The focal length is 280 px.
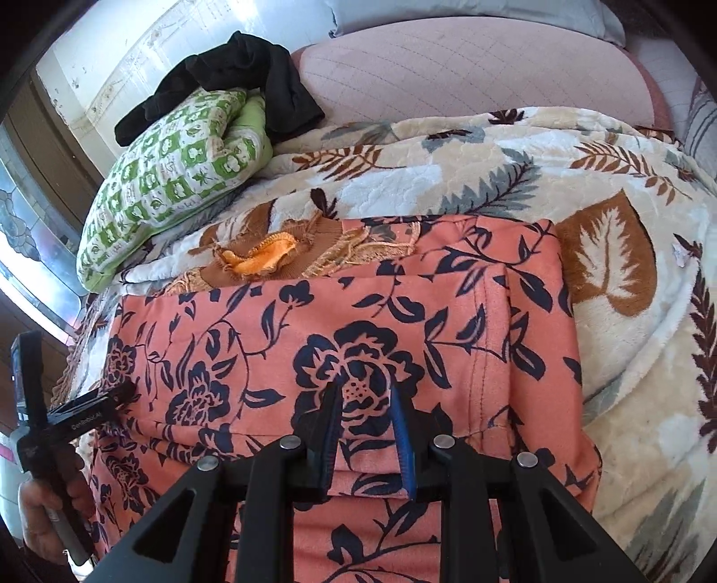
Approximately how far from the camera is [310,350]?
16.3 cm

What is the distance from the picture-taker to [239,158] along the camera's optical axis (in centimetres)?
30.0

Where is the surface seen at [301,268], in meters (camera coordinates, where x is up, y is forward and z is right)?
(0.040, 0.222, -0.051)

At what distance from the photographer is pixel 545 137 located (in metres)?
0.238

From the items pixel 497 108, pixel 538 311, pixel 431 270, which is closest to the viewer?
pixel 538 311

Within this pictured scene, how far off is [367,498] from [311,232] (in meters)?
0.217

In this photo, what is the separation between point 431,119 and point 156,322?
43.7 cm

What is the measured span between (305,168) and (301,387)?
0.336m

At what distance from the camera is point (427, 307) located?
0.160 meters

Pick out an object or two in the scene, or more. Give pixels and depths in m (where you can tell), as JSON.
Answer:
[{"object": "white wall", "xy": [148, 49]}, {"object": "leaf-print blanket", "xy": [618, 250]}, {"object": "green checked pillow", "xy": [175, 175], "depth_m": 0.286}]

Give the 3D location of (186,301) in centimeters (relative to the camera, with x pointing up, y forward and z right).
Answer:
(1.5, 23.0, -17.3)

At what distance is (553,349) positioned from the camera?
0.120 metres

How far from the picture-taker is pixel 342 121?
337 mm

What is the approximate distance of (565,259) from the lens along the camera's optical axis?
0.166 meters

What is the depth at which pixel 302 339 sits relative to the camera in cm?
16.8

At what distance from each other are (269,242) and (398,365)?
7.15 inches

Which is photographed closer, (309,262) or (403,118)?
(309,262)

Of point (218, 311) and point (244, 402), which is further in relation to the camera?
point (218, 311)
